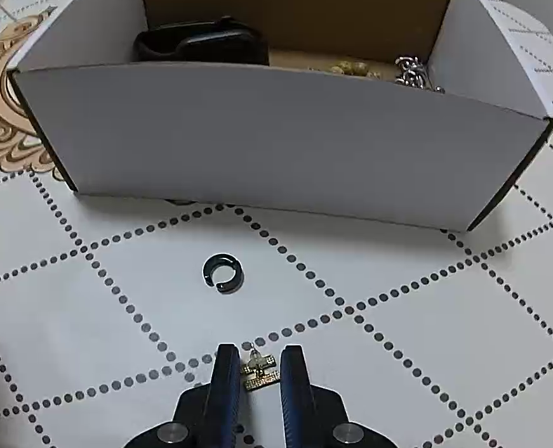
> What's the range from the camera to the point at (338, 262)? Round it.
That's 15 cm.
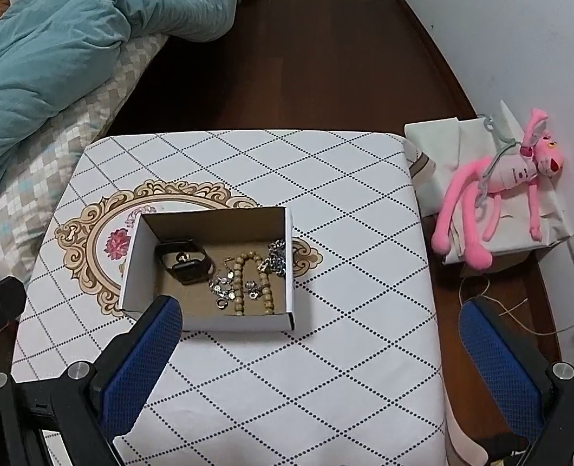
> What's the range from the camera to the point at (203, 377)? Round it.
That's 34 cm.
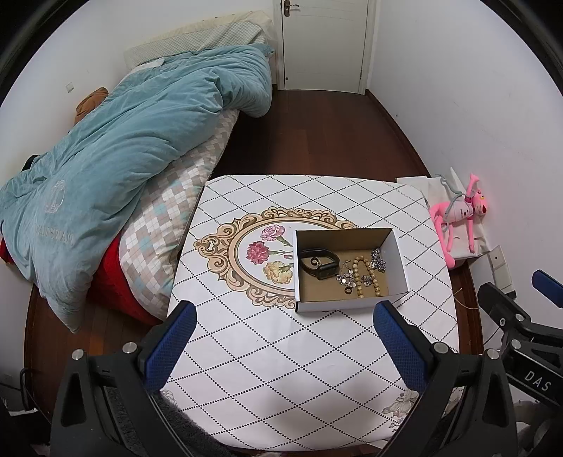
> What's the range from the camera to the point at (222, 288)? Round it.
That's 37 cm.
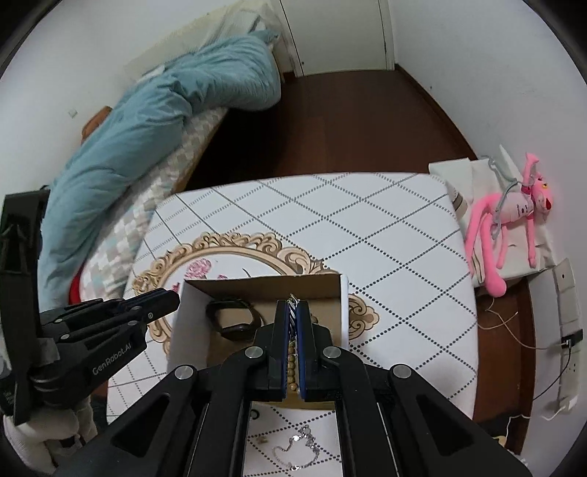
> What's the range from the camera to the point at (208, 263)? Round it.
That's 33 cm.
